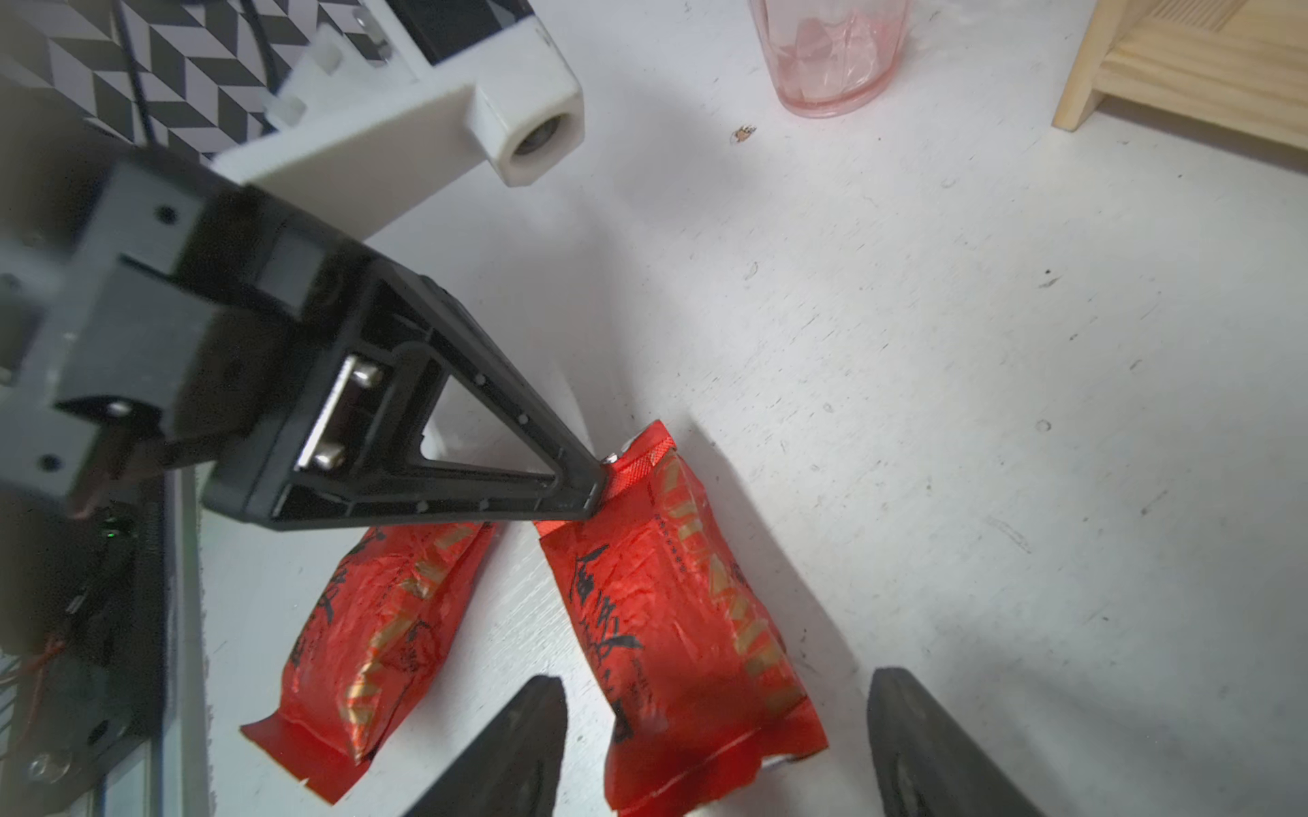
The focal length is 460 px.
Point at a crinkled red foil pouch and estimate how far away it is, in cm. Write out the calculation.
Location: (370, 651)
Endpoints: (315, 606), (433, 677)
Size in pixels = sqrt((433 - 315)**2 + (677 - 606)**2) = 138 px
Real size ~ 4.6 cm
Distance from the camera = focal length * real size / size in pixels = 460 * 4.6 / 138 = 15.3 cm
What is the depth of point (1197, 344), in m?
0.13
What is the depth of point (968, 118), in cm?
17.4
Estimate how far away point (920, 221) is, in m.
0.17
